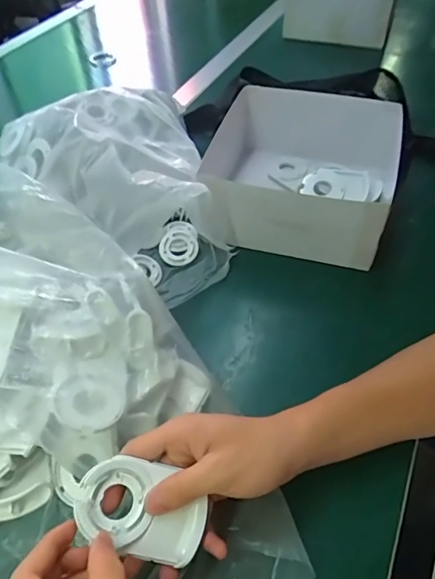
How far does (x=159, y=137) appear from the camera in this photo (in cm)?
54.7

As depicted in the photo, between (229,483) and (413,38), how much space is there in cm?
96.9

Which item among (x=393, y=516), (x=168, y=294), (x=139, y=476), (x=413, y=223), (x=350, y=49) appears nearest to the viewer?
(x=139, y=476)

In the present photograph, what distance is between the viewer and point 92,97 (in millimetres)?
558

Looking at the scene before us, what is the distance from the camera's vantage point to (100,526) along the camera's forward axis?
285 mm

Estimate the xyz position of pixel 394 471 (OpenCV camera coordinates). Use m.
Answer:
(0.136, 0.140, 0.347)

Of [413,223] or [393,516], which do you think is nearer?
[393,516]

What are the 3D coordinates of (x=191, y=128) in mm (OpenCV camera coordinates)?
(-41, -258, 722)

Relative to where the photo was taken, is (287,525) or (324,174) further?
(324,174)

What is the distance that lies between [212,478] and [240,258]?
272 millimetres

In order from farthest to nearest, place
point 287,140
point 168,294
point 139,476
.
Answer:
point 287,140 > point 168,294 > point 139,476

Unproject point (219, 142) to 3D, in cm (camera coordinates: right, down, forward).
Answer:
(0.3, -20.4, 62.4)

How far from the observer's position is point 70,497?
35.2 centimetres

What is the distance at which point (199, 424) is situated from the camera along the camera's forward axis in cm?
31.2

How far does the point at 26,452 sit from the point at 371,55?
939 mm

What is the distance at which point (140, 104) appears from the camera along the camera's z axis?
0.56m

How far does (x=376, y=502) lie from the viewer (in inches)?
13.55

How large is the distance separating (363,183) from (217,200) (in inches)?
7.62

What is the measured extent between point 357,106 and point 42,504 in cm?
55.9

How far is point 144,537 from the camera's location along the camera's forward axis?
11.40 inches

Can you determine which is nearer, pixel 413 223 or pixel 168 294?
pixel 168 294

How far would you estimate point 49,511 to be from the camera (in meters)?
0.35

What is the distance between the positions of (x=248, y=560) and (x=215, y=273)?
276mm
